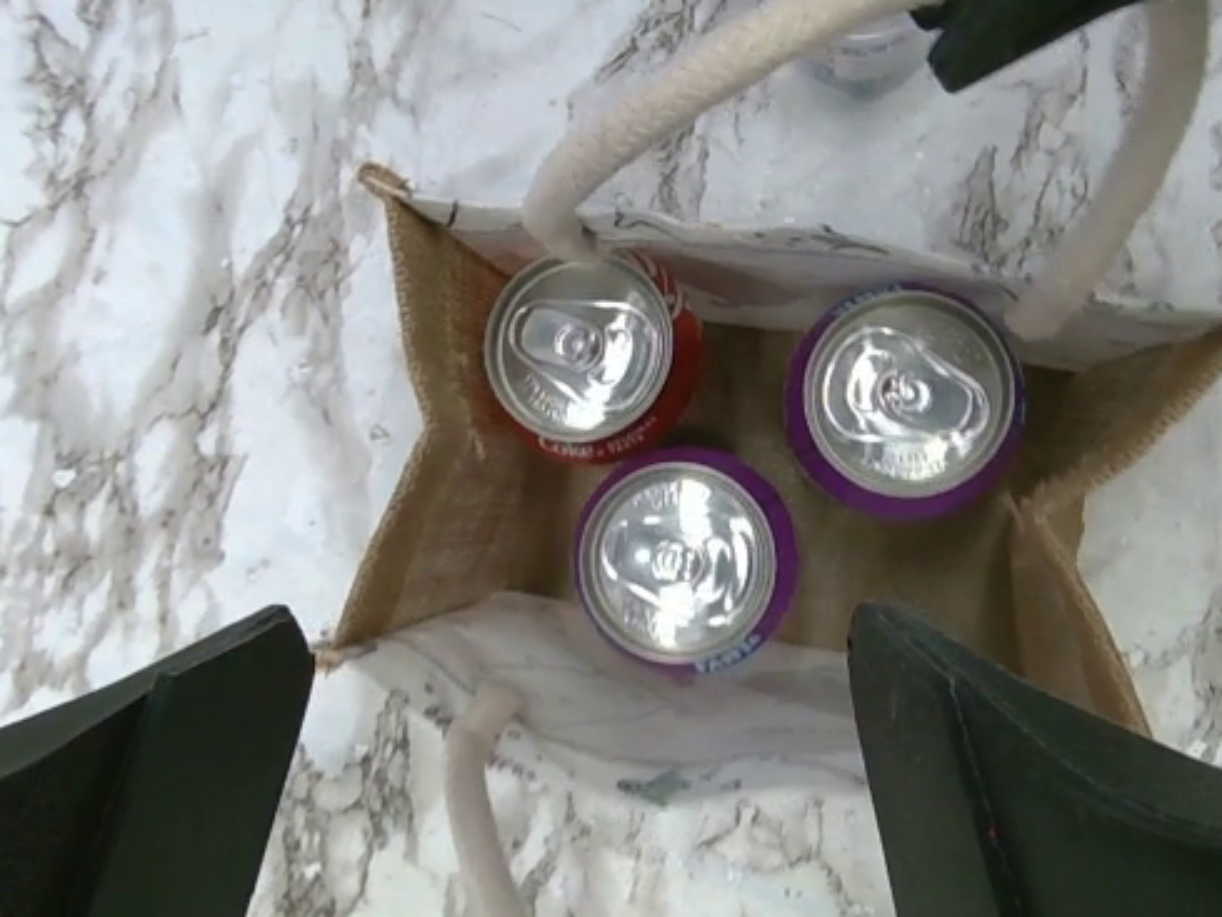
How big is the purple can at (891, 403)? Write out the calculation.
True span ≈ 6.1 cm
Edge pixels: (785, 403), (1023, 403)
Apparent span = 1023 − 785 = 238 px
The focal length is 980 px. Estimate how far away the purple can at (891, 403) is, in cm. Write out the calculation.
Distance from the camera = focal length × true span / apparent span = 980 × 6.1 / 238 = 25.1 cm
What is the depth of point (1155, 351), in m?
0.25
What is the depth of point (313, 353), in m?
0.41
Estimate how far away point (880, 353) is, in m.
0.26
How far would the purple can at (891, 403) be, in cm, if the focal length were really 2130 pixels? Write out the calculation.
Distance from the camera = focal length × true span / apparent span = 2130 × 6.1 / 238 = 54.6 cm
